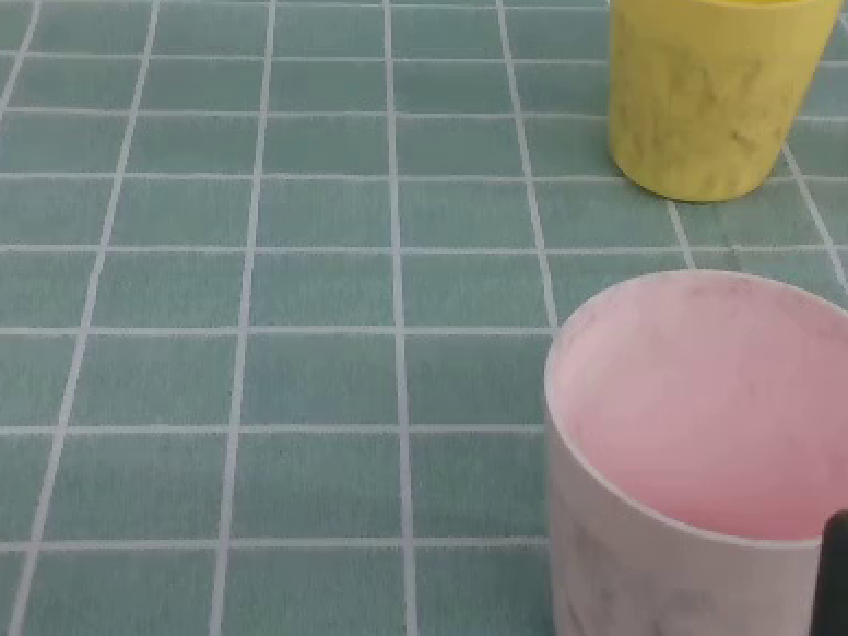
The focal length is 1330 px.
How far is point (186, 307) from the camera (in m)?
0.437
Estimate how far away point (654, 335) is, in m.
0.322
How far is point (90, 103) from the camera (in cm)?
53.1
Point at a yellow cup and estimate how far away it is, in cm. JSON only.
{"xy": [698, 101], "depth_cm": 45.2}
